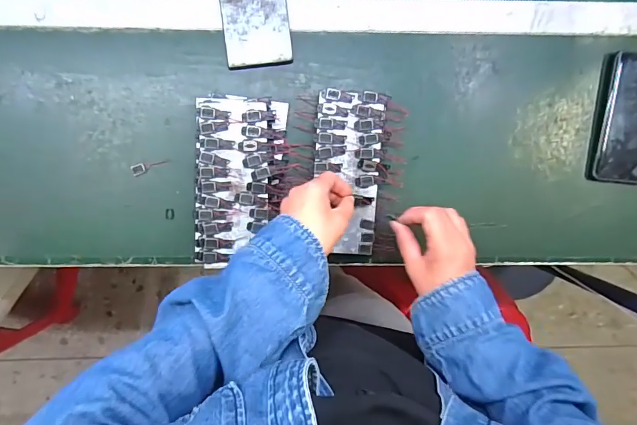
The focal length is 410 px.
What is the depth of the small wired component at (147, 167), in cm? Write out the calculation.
Endpoints: (132, 173), (168, 160)
True size ≈ 5.1 cm
Apparent size = √((168 − 132)² + (173 − 160)²) = 38 px
Depth = focal length × true size / apparent size = 410 × 5.1 / 38 = 55.0 cm
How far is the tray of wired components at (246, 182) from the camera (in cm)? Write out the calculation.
Endpoints: (226, 95), (224, 266)
True size ≈ 21.3 cm
Apparent size = √((226 − 224)² + (266 − 95)²) = 171 px
Depth = focal length × true size / apparent size = 410 × 21.3 / 171 = 51.1 cm
